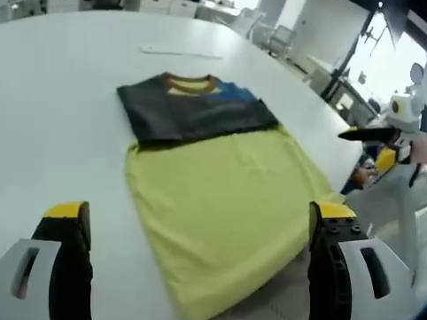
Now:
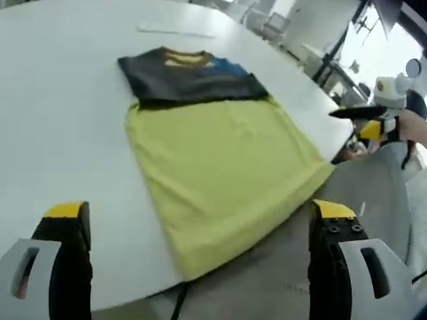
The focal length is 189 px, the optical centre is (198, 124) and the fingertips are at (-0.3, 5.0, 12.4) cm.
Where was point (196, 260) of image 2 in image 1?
[198, 309]
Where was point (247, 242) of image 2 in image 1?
[251, 288]
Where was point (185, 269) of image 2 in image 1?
[187, 317]
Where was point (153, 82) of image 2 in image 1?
[154, 117]
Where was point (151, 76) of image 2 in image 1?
[152, 110]
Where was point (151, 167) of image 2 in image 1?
[152, 220]
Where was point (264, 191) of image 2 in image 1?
[271, 234]
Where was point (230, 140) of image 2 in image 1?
[237, 180]
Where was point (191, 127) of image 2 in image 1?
[195, 169]
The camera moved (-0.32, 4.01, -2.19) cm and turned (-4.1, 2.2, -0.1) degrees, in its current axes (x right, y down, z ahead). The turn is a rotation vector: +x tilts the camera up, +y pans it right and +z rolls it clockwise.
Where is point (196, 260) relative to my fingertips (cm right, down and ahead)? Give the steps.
Match in image 1: (198, 309)
Lens distortion: too large to triangulate
Depth ≈ 15.5 cm
Right of the camera ≈ -0.2 cm
Down from the camera ≈ 13.7 cm
From the fingertips = (right, down, depth) − fingertips = (-0.2, 13.7, 15.5) − (-0.3, 5.0, 12.4) = (0.1, 8.7, 3.1) cm
Would the fingertips close on that exact spot? no
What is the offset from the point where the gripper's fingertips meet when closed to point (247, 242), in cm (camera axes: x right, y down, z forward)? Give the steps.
Match in image 1: (251, 288)
Lens distortion: too large to triangulate
Depth ≈ 18.6 cm
Right of the camera ≈ 5.8 cm
Down from the camera ≈ 13.9 cm
From the fingertips = (right, down, depth) − fingertips = (5.8, 13.9, 18.6) − (-0.3, 5.0, 12.4) = (6.1, 8.9, 6.2) cm
Would the fingertips close on that exact spot? no
